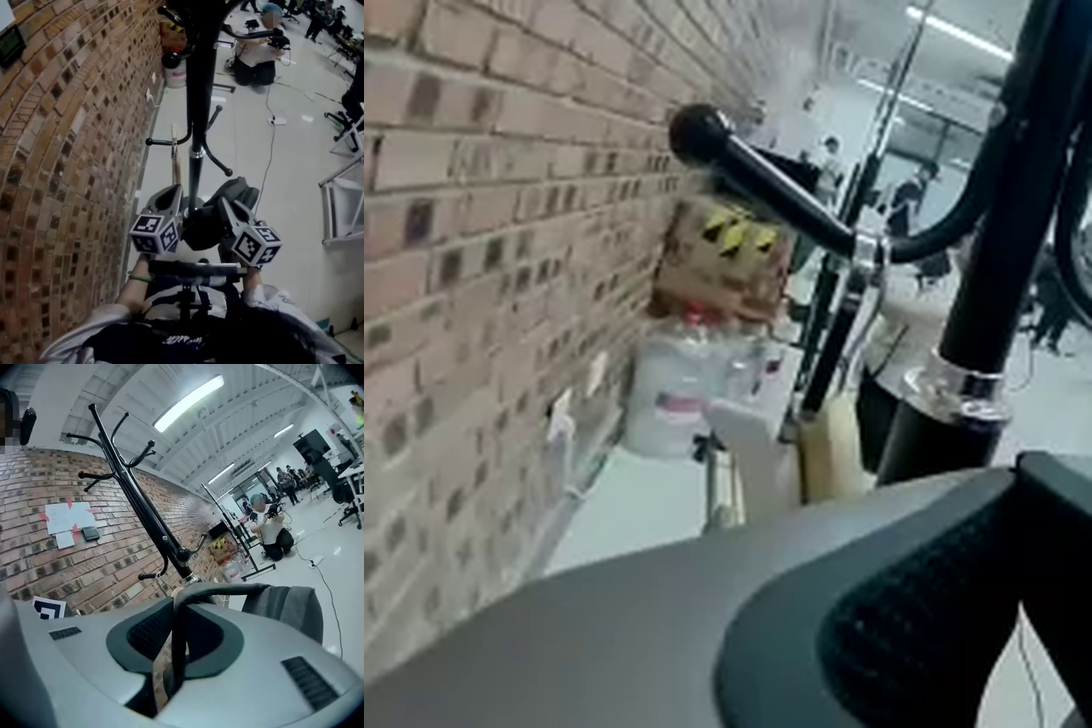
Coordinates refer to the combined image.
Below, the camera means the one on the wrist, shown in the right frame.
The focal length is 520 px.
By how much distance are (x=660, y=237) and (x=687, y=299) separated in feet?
0.759

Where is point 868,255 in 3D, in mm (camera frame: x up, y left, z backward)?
(38, -48, -185)

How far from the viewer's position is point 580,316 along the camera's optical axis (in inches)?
47.14

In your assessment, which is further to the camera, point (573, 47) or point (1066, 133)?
point (573, 47)

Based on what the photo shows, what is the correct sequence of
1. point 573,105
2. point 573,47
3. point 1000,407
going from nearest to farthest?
point 1000,407 → point 573,47 → point 573,105

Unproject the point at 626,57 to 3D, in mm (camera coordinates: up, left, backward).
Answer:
(482, 206, -841)

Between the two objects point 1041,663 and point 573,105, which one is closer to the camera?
point 573,105

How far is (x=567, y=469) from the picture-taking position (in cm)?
139.2

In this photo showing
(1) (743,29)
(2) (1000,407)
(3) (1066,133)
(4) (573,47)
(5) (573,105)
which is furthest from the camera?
(1) (743,29)

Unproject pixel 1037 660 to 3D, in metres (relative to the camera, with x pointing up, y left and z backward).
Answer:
(-0.787, -0.659, -1.131)

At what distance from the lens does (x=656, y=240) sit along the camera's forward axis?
62.44 inches

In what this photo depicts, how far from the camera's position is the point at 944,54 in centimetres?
327.7

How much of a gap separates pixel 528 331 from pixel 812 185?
1468 millimetres

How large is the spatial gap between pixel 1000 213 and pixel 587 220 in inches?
37.01

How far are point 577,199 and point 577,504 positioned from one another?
88.3 centimetres

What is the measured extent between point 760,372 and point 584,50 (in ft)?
4.698

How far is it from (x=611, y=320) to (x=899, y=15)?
3.219 meters

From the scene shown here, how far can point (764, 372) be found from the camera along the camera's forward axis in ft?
6.715

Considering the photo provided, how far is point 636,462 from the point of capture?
1818 mm

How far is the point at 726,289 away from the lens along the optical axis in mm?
1732

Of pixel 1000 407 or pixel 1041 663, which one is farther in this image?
pixel 1041 663

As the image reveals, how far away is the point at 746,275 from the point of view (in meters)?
1.708

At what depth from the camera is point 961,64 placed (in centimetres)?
326.3
